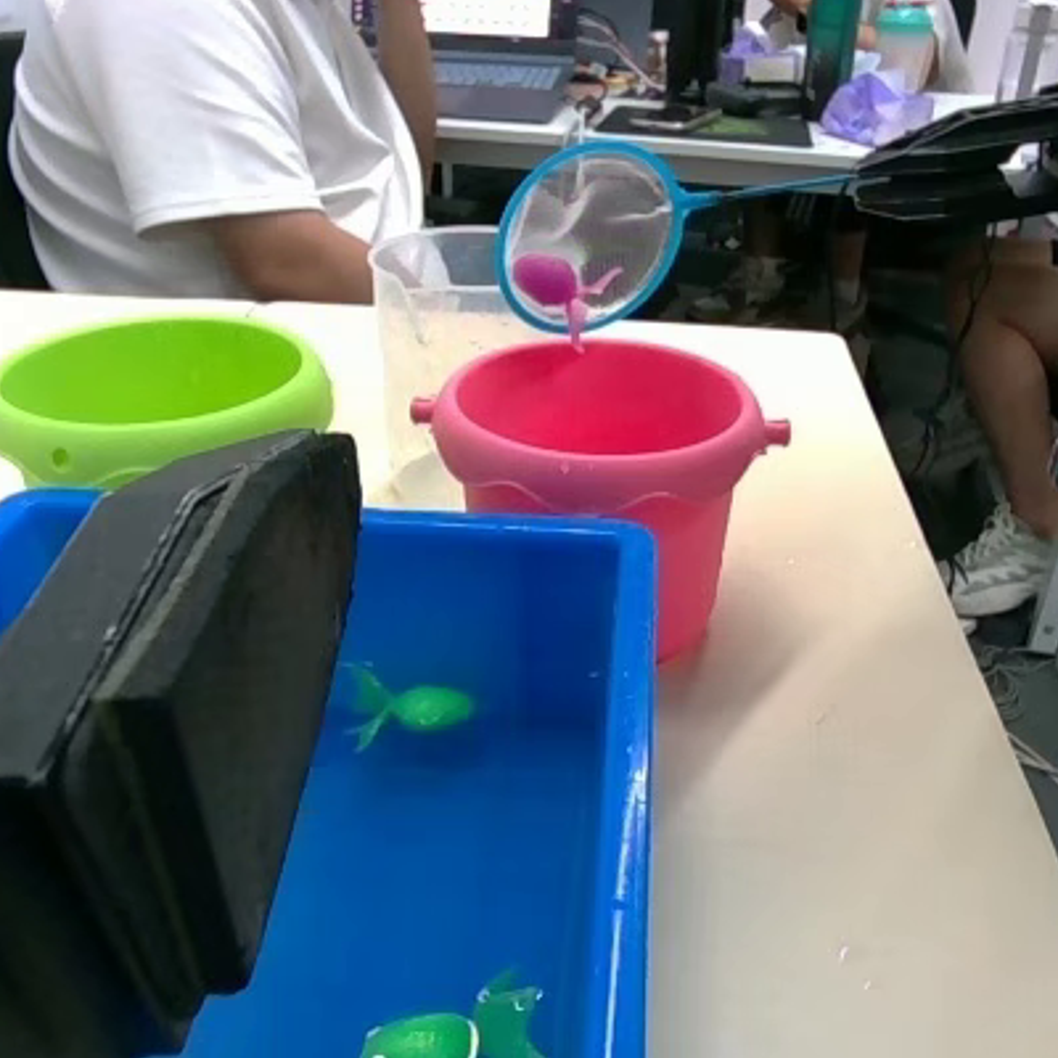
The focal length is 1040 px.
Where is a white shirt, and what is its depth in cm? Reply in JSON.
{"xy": [199, 83], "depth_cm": 80.8}
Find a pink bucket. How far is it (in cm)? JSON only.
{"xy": [628, 432], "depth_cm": 39.9}
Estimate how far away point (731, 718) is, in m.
0.353
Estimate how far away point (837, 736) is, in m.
0.348
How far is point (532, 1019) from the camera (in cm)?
22.9
